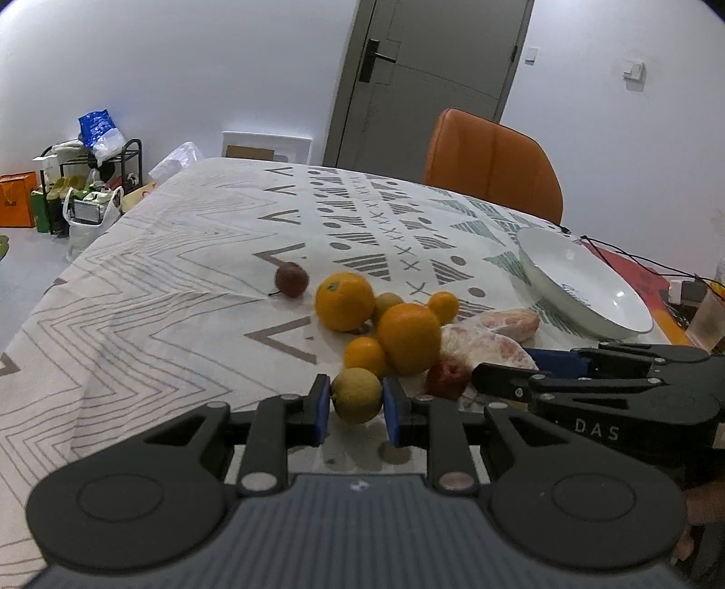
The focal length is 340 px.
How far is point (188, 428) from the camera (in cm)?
8.1
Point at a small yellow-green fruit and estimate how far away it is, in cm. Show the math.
Position in the image: (357, 394)
Edges: (355, 424), (358, 367)
Span in the image = sqrt((358 - 355)**2 + (424 - 367)**2) = 57 px
True span ~ 2.5 cm
Distance = focal length * true span / span in the image = 340 * 2.5 / 57 = 14.9 cm
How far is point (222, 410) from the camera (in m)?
0.090
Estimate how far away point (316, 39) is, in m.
1.214
